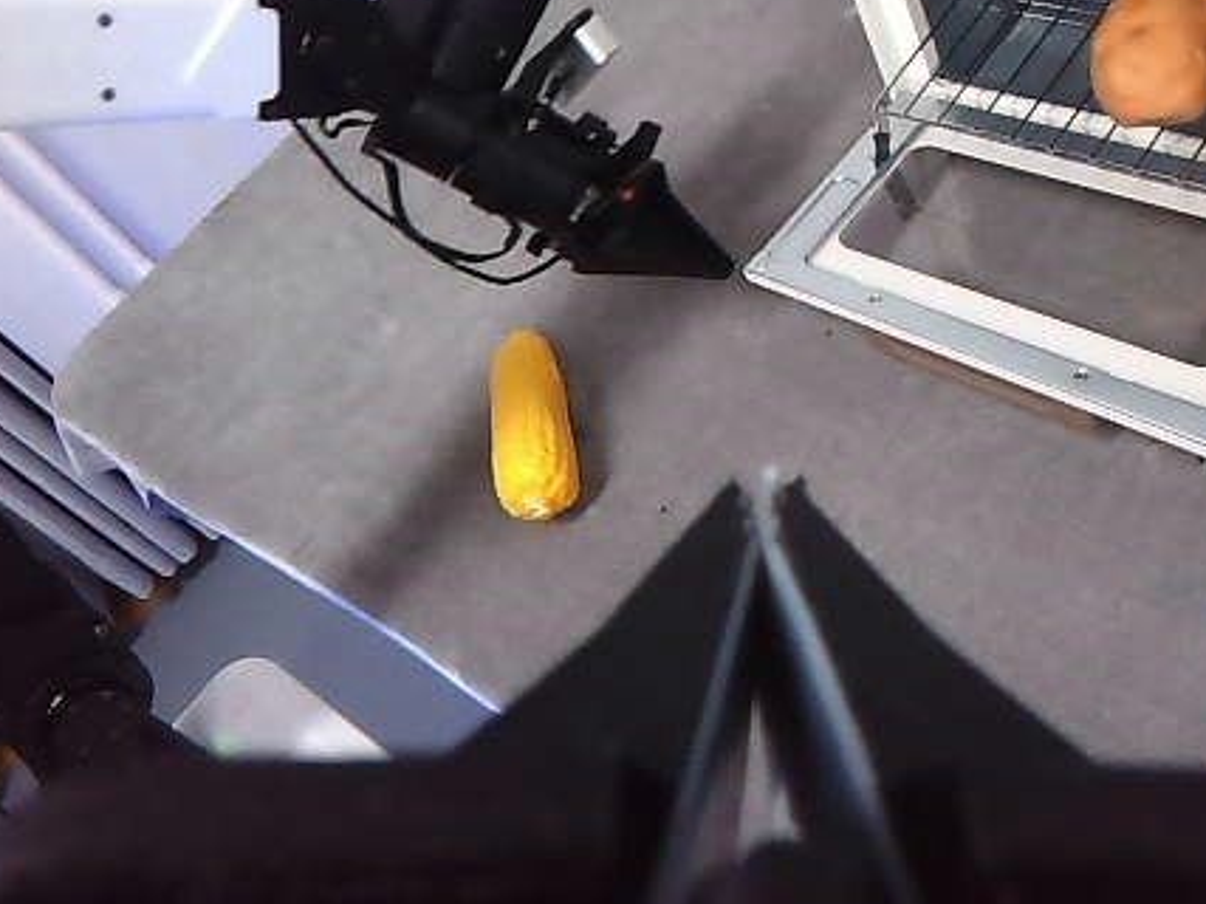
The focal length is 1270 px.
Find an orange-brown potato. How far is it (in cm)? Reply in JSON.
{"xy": [1159, 60], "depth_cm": 59.1}
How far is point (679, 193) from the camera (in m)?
0.844
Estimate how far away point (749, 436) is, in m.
0.697
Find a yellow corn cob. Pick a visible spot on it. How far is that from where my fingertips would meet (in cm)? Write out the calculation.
Where the fingertips would meet: at (769, 512), depth ≈ 13.4 cm
Yellow corn cob: at (532, 427), depth ≈ 70.3 cm
Forward = object depth − fingertip depth = 70.3 − 13.4 = 56.9 cm
Right of the fingertips ≈ -13.2 cm
Down from the fingertips ≈ 6.3 cm
Distance = √(forward² + right² + down²) = √(56.9² + (-13.2)² + 6.3²) = 58.7 cm
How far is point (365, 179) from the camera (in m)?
0.974
